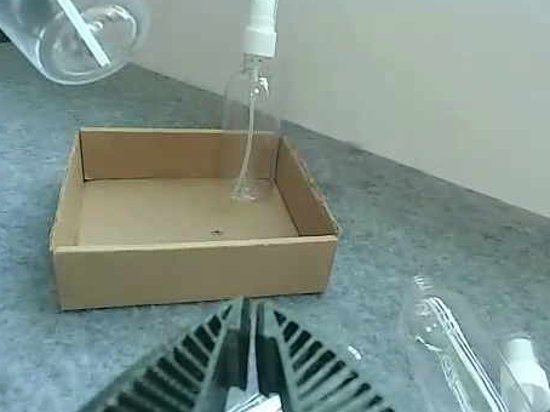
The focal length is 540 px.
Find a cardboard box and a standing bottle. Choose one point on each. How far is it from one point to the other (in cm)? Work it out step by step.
Cardboard box: at (194, 269), depth ≈ 29.4 cm
Standing bottle: at (251, 121), depth ≈ 37.6 cm
Difference in the image plane ≈ 9.6 cm
Depth difference = 37.6 - 29.4 = 8.2 cm
Distance = √(difference in the image plane² + depth difference²) = √(9.6² + 8.2²) = 12.6 cm
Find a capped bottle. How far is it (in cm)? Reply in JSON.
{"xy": [73, 13], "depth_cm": 15.3}
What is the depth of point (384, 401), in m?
0.094
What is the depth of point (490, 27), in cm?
41.3
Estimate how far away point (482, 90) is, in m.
0.431
